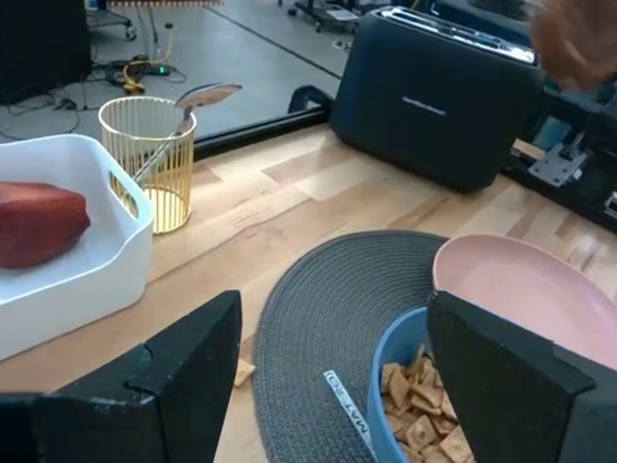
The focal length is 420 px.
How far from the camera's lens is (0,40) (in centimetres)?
181.1

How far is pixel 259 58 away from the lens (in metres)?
3.23

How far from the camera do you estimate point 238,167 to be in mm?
508

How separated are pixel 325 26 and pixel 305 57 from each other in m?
1.05

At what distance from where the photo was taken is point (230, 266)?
379 millimetres

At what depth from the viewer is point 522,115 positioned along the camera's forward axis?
50.6cm

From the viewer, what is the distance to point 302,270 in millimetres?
393

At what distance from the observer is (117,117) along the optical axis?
0.36 m

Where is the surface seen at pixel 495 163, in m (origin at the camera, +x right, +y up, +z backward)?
(0.241, 0.087, -0.543)

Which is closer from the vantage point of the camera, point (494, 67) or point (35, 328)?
point (35, 328)

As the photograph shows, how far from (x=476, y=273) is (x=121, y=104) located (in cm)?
37.7

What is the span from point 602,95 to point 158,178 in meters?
0.96

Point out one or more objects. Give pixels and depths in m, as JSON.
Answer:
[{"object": "black toaster", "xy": [436, 89], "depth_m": 0.517}]

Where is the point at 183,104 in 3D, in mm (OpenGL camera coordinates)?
(-93, 94, -307)

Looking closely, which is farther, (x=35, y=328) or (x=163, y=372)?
(x=35, y=328)

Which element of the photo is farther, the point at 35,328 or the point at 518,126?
the point at 518,126

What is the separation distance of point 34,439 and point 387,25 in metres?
0.56

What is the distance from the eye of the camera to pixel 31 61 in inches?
77.86
